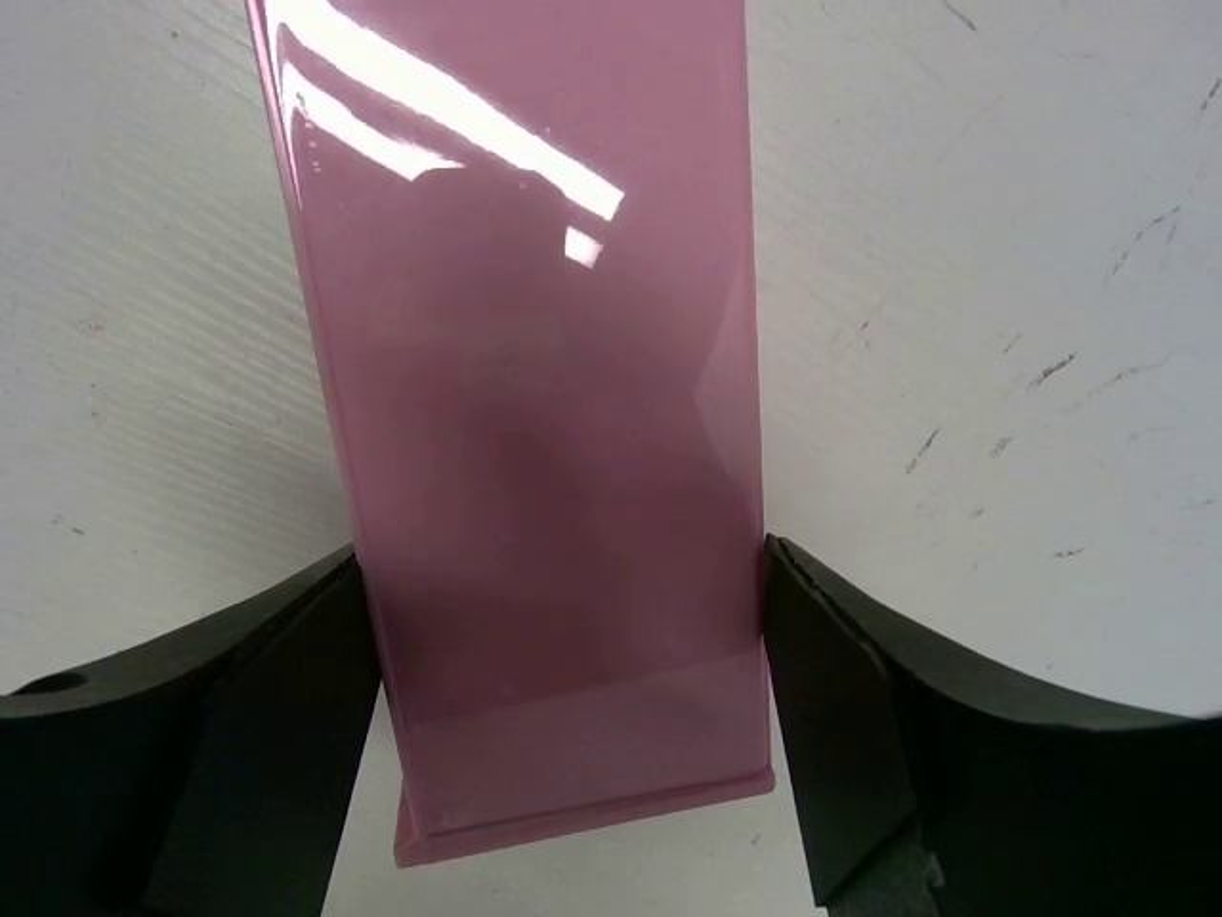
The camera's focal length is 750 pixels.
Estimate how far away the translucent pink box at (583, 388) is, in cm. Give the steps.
Physical span ~ 7.0 cm
Endpoints: (335, 431), (754, 359)
Apparent span = sqrt((754 - 335)**2 + (431 - 359)**2) = 425 px
Depth = focal length * physical span / apparent span = 750 * 7.0 / 425 = 12.4 cm
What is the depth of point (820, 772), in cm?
10.9
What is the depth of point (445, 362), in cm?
11.8
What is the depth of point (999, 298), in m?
0.20
